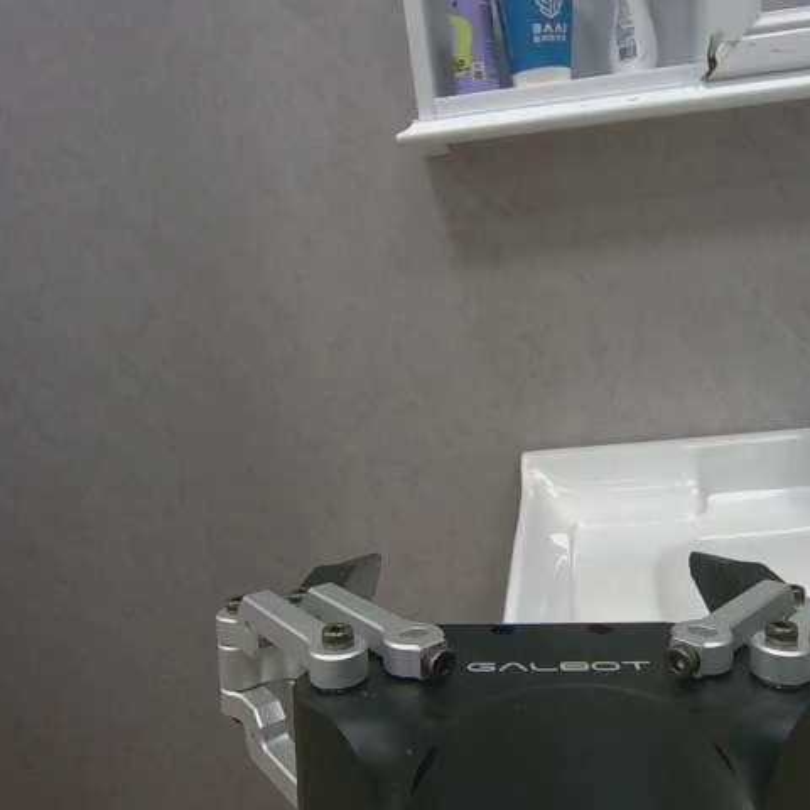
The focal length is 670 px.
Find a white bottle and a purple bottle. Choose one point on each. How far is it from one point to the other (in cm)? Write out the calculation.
White bottle: pixel (631, 49), depth ≈ 64.9 cm
Purple bottle: pixel (475, 63), depth ≈ 64.3 cm
Gap across the image ≈ 15.5 cm
Depth gap = 64.9 - 64.3 = 0.6 cm
Straight-line distance = √(gap across the image² + depth gap²) = √(15.5² + 0.6²) = 15.5 cm
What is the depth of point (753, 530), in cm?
74.5
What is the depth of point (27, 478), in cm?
93.6
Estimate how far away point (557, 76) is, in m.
0.65
